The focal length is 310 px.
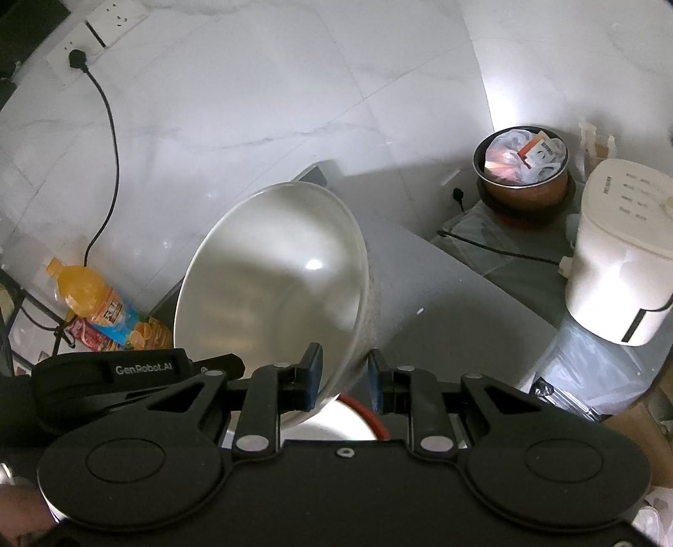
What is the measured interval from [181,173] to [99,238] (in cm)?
18.8

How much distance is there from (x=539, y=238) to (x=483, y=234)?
13.0 centimetres

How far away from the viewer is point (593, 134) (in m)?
0.406

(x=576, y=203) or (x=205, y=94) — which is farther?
(x=576, y=203)

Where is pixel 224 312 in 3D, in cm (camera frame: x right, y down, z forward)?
(-7.8, 2.4, 19.0)

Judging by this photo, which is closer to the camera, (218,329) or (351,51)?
(218,329)

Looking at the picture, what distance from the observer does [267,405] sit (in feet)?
0.231

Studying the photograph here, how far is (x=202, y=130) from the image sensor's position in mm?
433

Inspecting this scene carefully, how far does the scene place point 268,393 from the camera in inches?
3.01

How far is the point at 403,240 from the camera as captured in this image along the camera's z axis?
16.22 inches

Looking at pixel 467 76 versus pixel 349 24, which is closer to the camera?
pixel 349 24

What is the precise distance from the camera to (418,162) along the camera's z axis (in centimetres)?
71.1

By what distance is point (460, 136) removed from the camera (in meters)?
0.740

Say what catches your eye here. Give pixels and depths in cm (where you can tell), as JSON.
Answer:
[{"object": "white cooker", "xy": [623, 261]}, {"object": "black cable", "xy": [114, 139]}, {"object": "red-rimmed white dish", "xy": [370, 417]}, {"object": "tilted pale bowl", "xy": [274, 274], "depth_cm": 20.0}]

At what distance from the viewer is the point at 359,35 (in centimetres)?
47.2

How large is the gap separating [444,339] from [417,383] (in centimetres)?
23.6

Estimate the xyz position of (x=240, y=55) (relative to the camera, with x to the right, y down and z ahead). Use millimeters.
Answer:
(-172, -363, 395)

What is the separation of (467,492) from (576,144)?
85.6cm
